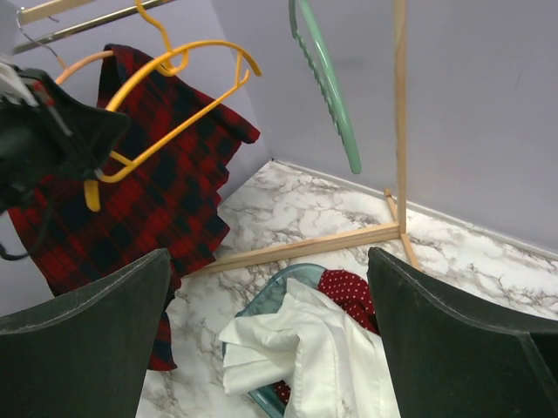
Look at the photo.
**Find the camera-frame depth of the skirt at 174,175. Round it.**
~26 in

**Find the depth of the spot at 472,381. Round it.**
~3 in

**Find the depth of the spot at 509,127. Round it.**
~22 in

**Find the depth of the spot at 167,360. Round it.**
~21 in

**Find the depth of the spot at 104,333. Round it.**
~4 in

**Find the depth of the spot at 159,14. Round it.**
~29 in

